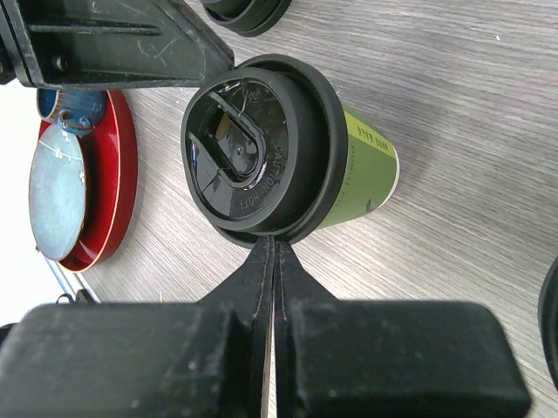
Ranking pixel (x=30, y=248) and pixel (x=389, y=256) by distance from the camera, which comes out farther?
=> Pixel (x=30, y=248)
In three-dimensional space, how far apart are pixel (x=517, y=203) and pixel (x=37, y=126)?
=> 67.6cm
Measure pixel (x=30, y=248) to pixel (x=336, y=18), straight line.
=> 70.2cm
Estimate the camera's range to pixel (x=69, y=170).
=> 53.2cm
